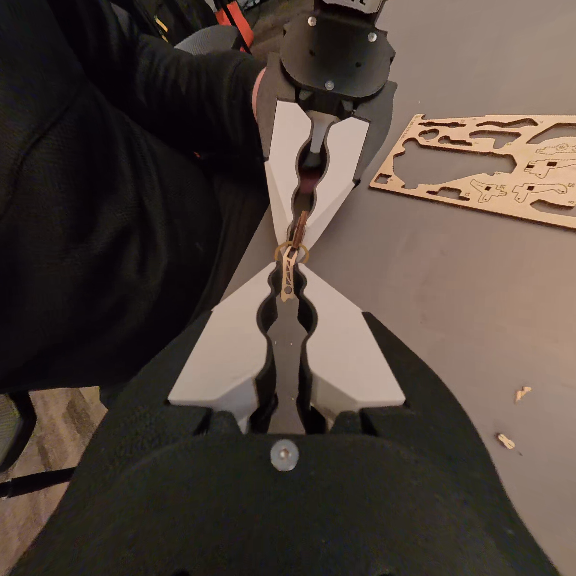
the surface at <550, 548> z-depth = 12.0 cm
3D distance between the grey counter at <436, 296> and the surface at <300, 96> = 17.1 cm
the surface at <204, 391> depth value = 6.5 cm
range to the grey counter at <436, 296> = 18.3 cm
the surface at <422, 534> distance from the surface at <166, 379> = 6.5 cm
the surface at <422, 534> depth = 4.0 cm
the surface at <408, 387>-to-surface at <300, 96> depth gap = 9.2 cm
